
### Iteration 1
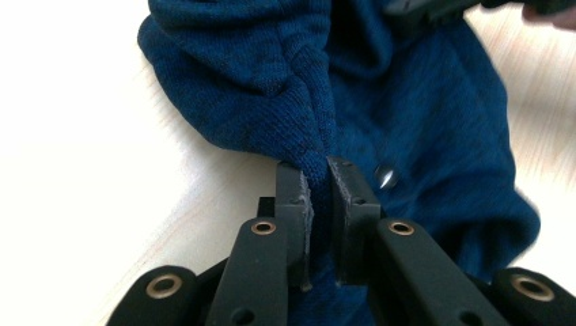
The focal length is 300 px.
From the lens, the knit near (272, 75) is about 128 mm away.

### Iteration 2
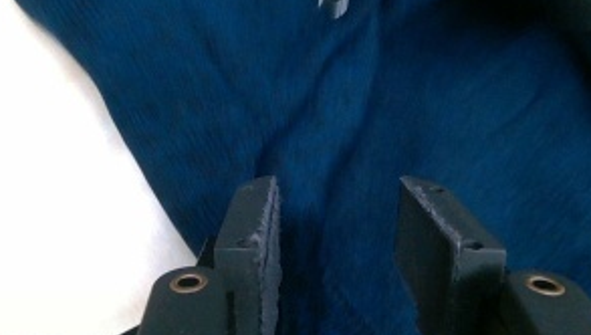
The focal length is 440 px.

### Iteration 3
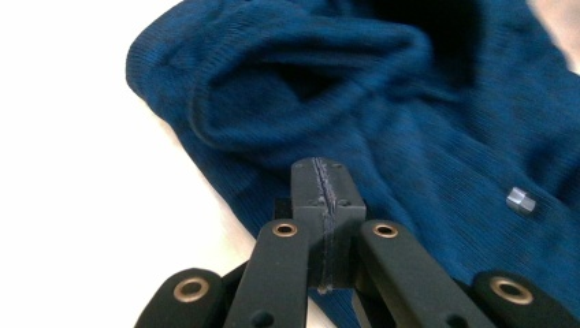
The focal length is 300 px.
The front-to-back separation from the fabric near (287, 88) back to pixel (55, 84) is 21 mm.
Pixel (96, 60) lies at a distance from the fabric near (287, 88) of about 106 mm.
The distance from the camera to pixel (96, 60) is 153 mm.

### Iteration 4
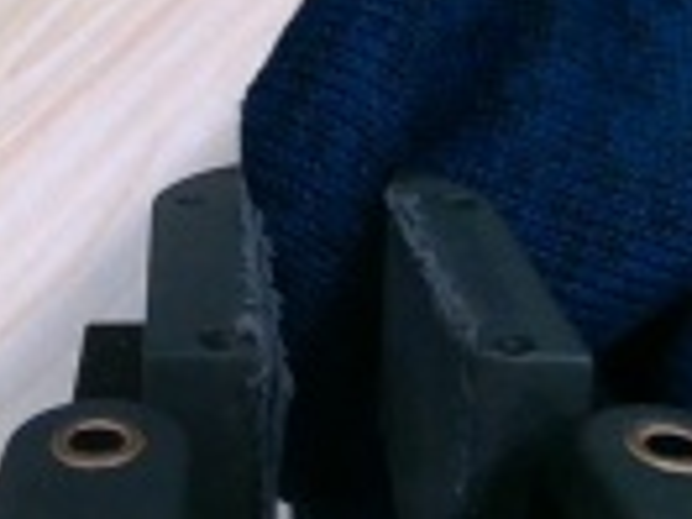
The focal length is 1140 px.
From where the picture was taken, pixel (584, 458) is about 72 mm away.
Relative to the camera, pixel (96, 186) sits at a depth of 291 mm.
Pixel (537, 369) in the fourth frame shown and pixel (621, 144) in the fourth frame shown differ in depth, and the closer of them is pixel (537, 369) in the fourth frame shown.

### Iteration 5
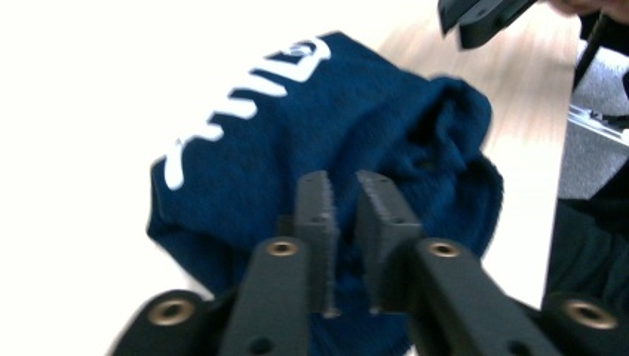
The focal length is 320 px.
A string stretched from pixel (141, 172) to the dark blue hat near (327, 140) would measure 137 mm.
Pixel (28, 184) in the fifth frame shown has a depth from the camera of 208 mm.
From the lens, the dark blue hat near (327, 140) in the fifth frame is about 164 mm away.
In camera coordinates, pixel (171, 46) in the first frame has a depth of 162 mm.
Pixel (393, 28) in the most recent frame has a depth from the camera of 318 mm.
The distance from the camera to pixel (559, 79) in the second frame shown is 183 mm.
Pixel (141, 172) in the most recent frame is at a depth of 219 mm.
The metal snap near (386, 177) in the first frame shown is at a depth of 159 mm.
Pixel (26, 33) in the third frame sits 154 mm from the camera.
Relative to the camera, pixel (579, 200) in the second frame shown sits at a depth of 167 mm.
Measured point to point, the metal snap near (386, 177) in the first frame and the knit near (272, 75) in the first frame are 81 mm apart.
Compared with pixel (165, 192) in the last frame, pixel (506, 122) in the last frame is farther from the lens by 104 mm.
